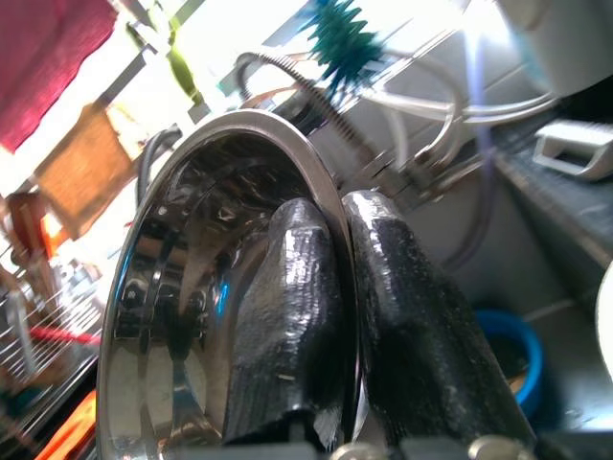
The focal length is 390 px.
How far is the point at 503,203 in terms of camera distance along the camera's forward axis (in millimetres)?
416

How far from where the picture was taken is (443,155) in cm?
30.9

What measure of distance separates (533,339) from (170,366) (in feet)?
1.312

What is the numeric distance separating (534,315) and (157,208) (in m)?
0.477

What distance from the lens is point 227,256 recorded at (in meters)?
0.186

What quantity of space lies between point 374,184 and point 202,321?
0.590ft

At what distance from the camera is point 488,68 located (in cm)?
42.2

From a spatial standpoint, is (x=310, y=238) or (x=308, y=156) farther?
(x=308, y=156)

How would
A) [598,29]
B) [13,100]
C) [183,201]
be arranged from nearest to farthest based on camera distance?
[183,201], [598,29], [13,100]

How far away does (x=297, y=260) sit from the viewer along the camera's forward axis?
66 millimetres

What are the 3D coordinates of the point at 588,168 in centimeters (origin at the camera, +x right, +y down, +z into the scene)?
(18.8, -3.7, 24.6)

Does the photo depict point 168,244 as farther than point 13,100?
No

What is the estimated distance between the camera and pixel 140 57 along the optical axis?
1.709 ft

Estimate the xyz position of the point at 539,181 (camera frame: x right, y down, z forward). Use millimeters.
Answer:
(185, -34, 294)

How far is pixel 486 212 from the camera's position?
0.430 metres

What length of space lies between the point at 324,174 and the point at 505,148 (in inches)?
13.74

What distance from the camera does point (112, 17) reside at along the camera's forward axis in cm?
49.4

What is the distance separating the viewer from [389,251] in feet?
0.222

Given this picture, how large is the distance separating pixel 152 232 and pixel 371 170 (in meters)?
0.184

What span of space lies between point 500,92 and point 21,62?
660 mm

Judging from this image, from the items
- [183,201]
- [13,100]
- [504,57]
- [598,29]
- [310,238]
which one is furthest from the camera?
[13,100]

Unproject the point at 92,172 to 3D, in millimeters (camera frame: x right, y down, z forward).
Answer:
(-359, -88, 626)

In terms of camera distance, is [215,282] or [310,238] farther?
[215,282]
